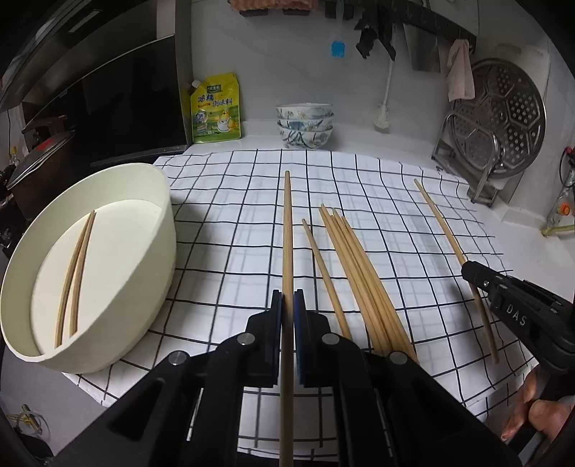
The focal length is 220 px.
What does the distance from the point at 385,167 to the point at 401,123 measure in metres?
0.222

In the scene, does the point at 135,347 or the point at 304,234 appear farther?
the point at 304,234

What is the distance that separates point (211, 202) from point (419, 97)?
55.8cm

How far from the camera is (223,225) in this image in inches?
10.68

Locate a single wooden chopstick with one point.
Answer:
[286, 223]

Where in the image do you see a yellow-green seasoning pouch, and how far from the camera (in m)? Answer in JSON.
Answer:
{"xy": [215, 109], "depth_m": 0.445}

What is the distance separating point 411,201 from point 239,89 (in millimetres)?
453

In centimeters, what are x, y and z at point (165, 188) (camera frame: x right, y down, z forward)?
(-12.2, -5.3, 19.2)

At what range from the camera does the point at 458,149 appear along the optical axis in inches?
15.38

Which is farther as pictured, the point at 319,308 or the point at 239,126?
the point at 239,126

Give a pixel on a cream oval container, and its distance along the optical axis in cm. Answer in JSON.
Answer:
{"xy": [155, 230], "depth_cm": 14.7}

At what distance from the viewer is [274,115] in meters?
0.480

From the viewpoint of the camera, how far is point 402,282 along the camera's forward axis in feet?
0.718

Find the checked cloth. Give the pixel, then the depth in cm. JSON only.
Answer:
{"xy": [223, 230], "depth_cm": 26.5}

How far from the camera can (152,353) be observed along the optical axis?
15.0cm

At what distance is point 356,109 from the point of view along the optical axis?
1.493 feet

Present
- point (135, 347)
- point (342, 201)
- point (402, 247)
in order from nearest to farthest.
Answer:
point (135, 347), point (402, 247), point (342, 201)

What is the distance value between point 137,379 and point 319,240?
0.244 meters

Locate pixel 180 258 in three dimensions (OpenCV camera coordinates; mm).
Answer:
(-122, 20, 231)

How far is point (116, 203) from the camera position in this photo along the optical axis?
0.866 ft

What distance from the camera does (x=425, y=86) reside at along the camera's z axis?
1.228 feet
